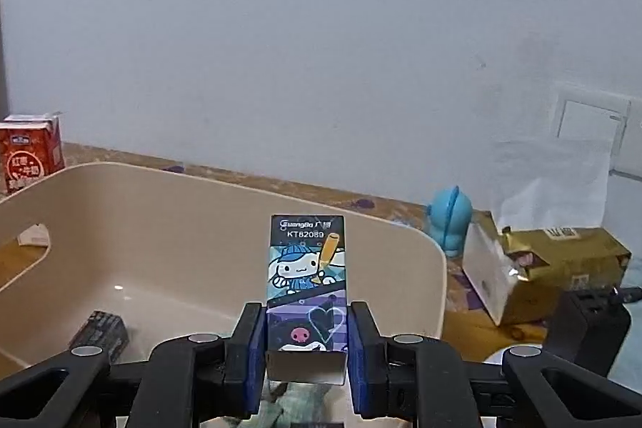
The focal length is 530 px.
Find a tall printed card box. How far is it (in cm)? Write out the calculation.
Pixel: (306, 287)
Edge pixels: (266, 299), (346, 299)
Size in the image = 346 - 266 = 80 px
Physical size ≈ 2.0 cm
Depth = focal length * physical size / size in the image = 530 * 2.0 / 80 = 13.2 cm
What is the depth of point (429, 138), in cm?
59.0
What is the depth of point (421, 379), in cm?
8.3
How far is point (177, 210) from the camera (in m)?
0.393
